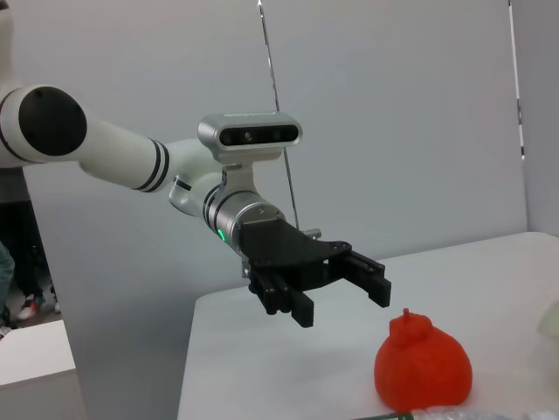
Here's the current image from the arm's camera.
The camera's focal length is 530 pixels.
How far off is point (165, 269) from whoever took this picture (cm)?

87.5 cm

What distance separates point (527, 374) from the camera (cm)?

49.5 cm

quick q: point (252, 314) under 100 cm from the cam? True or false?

true

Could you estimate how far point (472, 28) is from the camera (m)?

0.874 m

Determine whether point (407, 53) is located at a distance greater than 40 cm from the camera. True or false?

true

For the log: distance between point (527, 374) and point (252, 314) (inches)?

14.7 in

